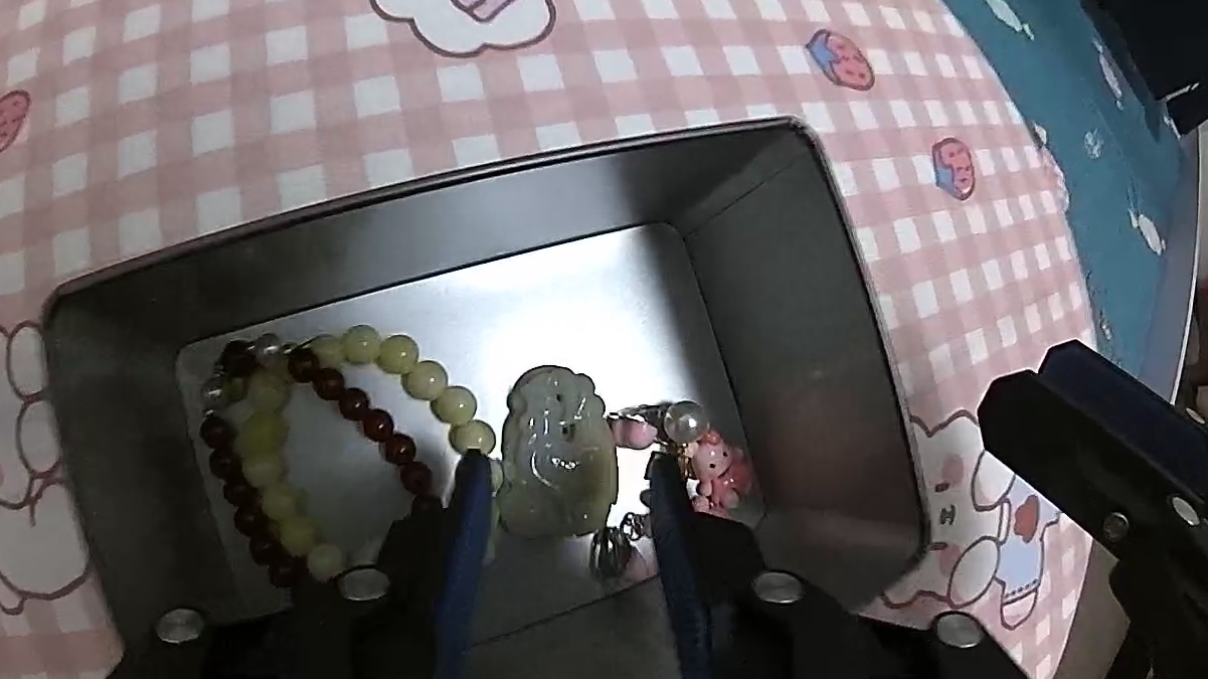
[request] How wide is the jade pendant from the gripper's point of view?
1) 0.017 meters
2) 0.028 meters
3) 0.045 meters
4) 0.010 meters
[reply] 2) 0.028 meters
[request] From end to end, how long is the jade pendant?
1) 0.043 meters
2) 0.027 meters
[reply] 1) 0.043 meters
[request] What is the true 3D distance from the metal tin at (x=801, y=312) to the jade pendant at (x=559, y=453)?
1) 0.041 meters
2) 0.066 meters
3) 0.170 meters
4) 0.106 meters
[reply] 2) 0.066 meters
